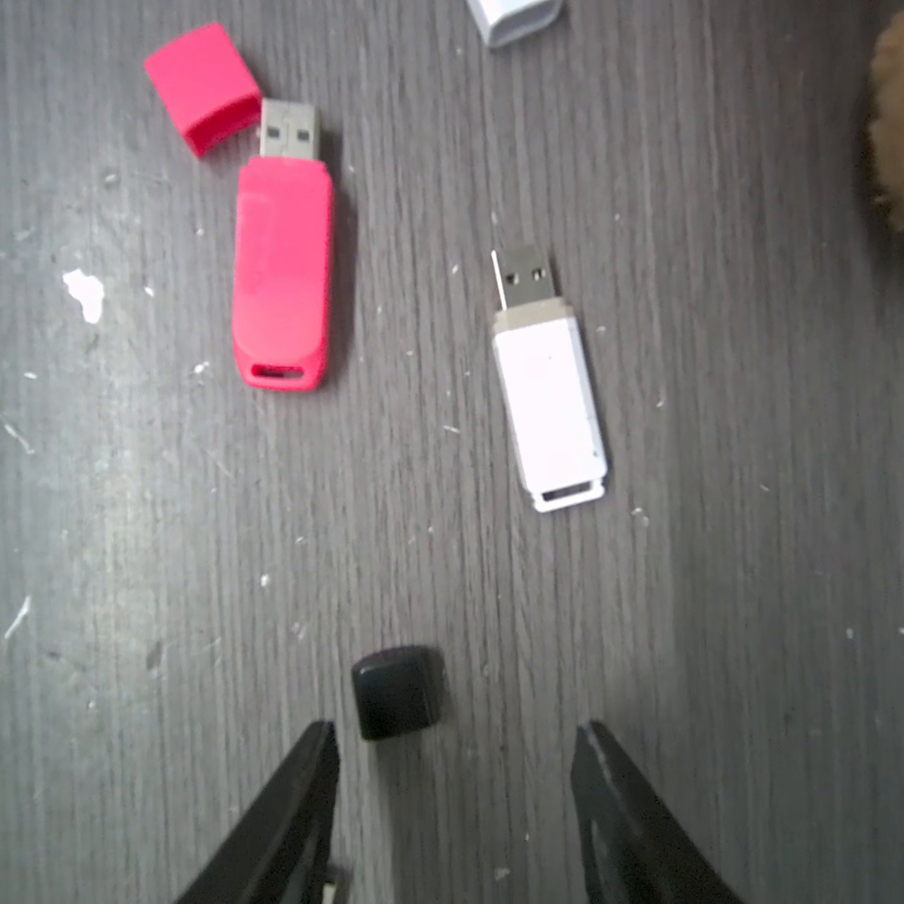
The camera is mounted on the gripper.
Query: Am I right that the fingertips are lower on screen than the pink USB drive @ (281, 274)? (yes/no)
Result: Yes.
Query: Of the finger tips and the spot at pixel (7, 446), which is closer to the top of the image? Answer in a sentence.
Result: The spot at pixel (7, 446) is closer to the top edge than the finger tips.
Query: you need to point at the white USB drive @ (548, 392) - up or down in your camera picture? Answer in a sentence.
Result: In the wrist camera frame, the gripper points at the white USB drive @ (548, 392) by going up.
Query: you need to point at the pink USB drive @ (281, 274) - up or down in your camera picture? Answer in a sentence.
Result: In the wrist camera frame, the gripper points at the pink USB drive @ (281, 274) by going up.
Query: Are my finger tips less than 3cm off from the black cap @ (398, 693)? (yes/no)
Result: yes
